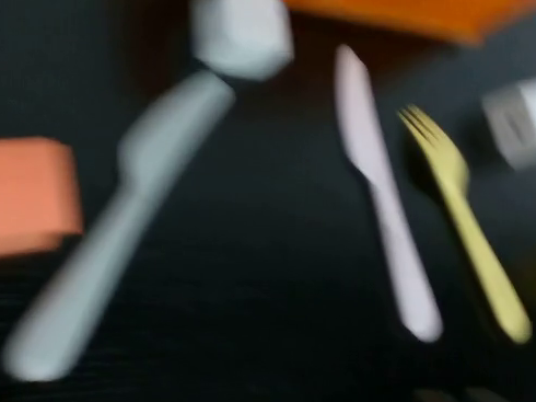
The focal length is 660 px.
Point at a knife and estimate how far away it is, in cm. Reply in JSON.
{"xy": [357, 114], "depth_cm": 40.5}
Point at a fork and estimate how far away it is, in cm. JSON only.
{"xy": [449, 167], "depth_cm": 43.2}
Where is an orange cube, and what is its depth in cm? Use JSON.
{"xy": [4, 194], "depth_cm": 24.5}
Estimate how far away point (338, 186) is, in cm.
38.4
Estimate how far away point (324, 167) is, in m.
0.382
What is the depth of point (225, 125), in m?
0.353
